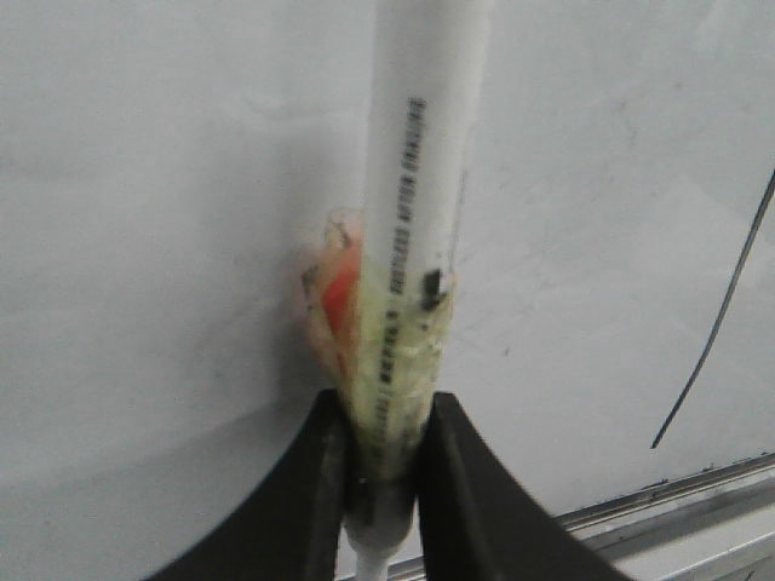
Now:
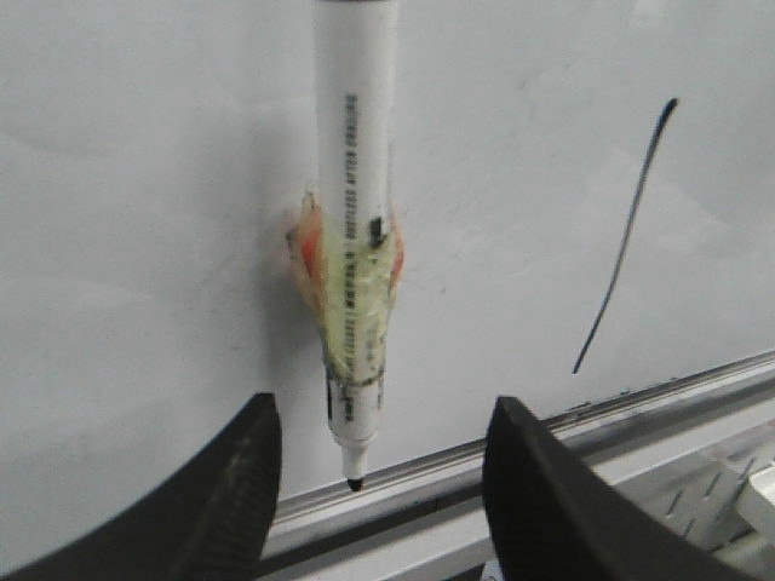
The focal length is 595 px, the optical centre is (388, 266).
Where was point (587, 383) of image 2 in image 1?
[667, 459]
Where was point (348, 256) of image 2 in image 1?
[390, 315]
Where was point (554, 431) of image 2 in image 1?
[624, 513]
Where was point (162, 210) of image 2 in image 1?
[152, 244]
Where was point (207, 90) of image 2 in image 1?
[215, 92]
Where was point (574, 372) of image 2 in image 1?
[653, 447]
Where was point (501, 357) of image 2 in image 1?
[567, 429]
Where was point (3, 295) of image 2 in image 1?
out of view
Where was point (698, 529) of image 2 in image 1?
out of view
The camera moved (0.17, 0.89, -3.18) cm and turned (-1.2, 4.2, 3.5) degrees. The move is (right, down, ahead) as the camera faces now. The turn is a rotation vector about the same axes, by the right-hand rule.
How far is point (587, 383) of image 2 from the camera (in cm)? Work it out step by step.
In image 1: (667, 459)
Lens distortion: small
Corrected for the turn = (667, 459) rotated by (1.2, -4.2, -3.5) degrees = (624, 424)
Disparity in y = 424 - 383 = 41 px
Pixels from centre = 424 - 266 = 158 px
Depth = (focal length × move down - pixels from centre × move ahead) / disparity = (595 × 0.89 - 158 × (-3.18)) / 41 = (529.55 - (-502.44)) / 41 = 1031.99 / 41 = 25.2 cm
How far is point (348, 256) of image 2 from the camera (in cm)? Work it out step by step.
In image 1: (390, 315)
Lens distortion: small
Corrected for the turn = (390, 315) rotated by (1.2, -4.2, -3.5) degrees = (349, 304)
Disparity in y = 304 - 256 = 48 px
Pixels from centre = 304 - 266 = 38 px
Depth = (focal length × move down - pixels from centre × move ahead) / disparity = (595 × 0.89 - 38 × (-3.18)) / 48 = (529.55 - (-120.84)) / 48 = 650.39 / 48 = 13.5 cm
